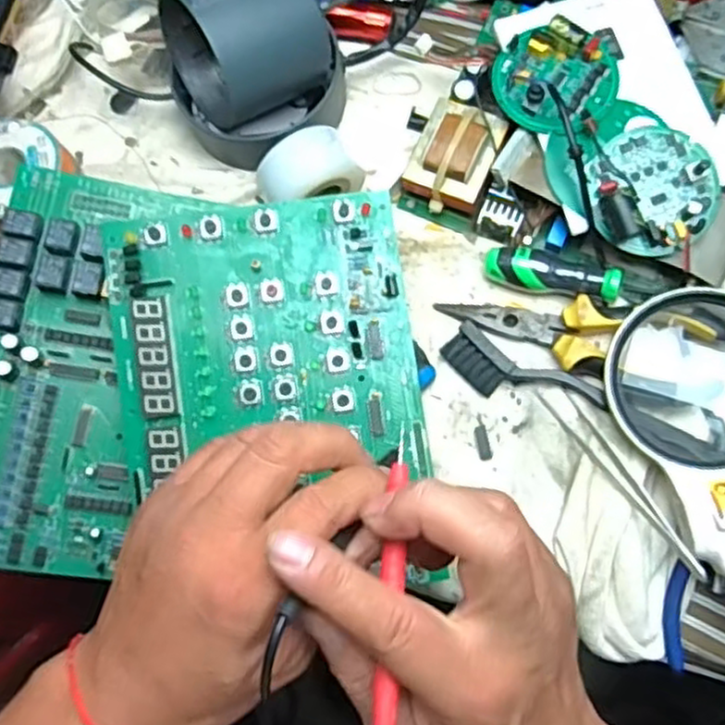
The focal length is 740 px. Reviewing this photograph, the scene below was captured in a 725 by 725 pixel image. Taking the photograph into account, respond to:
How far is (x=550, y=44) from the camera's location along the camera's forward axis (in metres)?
0.418

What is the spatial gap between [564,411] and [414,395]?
0.088m

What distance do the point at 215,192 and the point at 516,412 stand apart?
0.236m

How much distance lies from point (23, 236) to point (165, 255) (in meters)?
0.086

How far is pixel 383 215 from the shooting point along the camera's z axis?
41.6 centimetres

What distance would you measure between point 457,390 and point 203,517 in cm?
19.8

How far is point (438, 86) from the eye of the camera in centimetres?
48.2

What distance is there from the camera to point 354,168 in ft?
1.450

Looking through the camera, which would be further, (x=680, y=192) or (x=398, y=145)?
(x=398, y=145)

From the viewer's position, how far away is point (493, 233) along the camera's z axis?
0.451m

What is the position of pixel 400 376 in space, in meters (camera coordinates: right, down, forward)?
(0.022, 0.008, 0.408)

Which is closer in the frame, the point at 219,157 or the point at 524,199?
the point at 524,199

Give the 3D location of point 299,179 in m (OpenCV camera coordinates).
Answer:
(-0.036, -0.106, 0.428)

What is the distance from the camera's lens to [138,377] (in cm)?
39.3

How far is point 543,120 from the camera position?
41.9cm

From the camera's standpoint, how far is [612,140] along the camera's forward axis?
0.411m

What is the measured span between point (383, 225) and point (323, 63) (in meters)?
0.112

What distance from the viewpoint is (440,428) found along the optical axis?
0.425 m

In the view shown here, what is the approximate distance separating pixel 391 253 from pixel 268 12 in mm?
150

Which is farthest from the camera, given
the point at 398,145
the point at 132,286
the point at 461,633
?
the point at 398,145

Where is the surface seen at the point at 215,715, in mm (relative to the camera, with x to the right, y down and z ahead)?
(-54, 130, 279)

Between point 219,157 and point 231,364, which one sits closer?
point 231,364

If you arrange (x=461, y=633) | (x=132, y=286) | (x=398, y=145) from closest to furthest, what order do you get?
1. (x=461, y=633)
2. (x=132, y=286)
3. (x=398, y=145)
